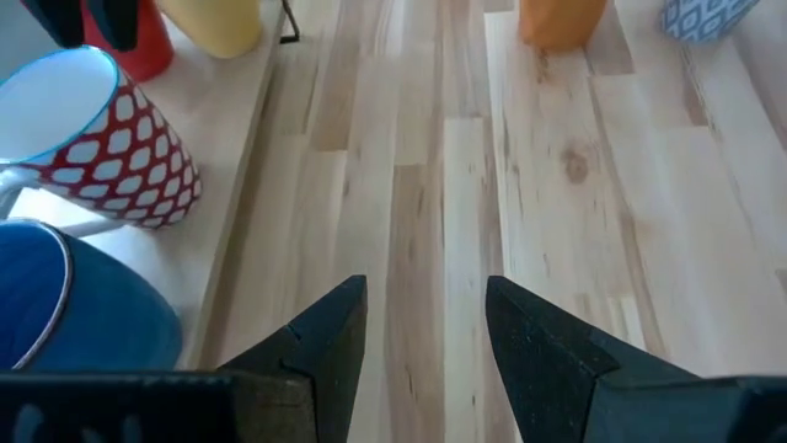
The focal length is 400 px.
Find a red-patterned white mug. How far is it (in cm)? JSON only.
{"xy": [91, 147], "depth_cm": 21.4}
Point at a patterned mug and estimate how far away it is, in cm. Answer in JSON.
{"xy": [697, 20], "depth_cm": 35.2}
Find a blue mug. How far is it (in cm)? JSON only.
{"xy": [89, 320], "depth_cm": 17.7}
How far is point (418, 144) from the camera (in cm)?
36.0
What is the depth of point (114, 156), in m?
0.226
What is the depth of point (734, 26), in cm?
36.0
